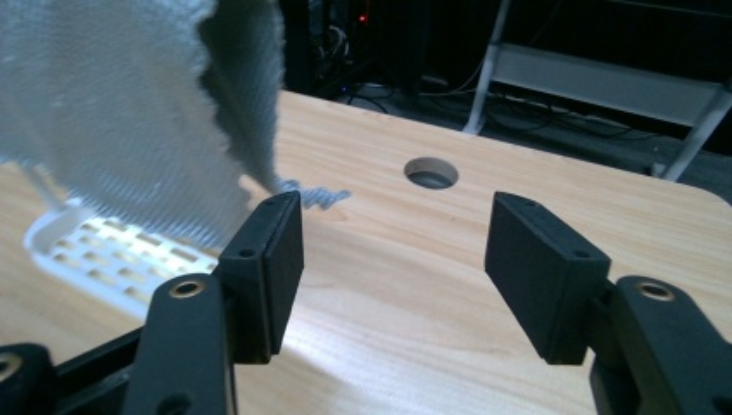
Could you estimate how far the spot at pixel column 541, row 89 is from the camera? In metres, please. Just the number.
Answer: 1.40
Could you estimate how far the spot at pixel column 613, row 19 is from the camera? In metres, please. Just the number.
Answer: 1.44
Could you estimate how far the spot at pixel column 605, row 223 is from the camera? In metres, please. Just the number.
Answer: 0.30
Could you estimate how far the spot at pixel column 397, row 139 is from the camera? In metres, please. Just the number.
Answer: 0.38
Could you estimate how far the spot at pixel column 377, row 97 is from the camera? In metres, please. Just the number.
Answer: 1.86
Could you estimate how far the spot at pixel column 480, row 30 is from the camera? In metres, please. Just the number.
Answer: 1.67
